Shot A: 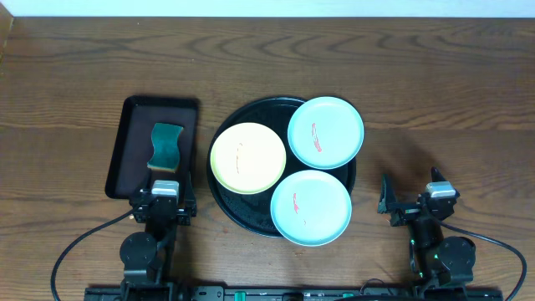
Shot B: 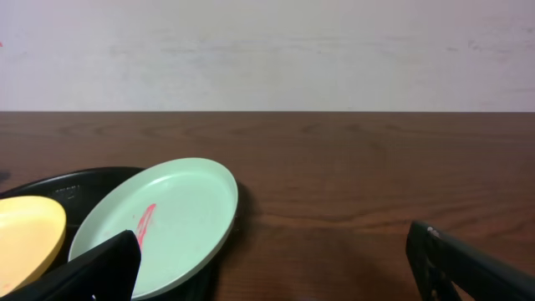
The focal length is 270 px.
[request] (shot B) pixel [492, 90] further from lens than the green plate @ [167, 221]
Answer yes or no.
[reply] Yes
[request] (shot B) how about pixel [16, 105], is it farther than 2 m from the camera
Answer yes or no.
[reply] No
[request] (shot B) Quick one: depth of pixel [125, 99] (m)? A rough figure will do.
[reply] 0.64 m
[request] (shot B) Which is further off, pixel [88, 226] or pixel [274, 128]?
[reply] Pixel [274, 128]
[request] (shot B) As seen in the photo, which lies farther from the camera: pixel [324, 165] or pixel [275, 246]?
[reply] Pixel [324, 165]
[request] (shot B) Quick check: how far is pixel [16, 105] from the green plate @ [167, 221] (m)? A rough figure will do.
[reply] 0.67 m
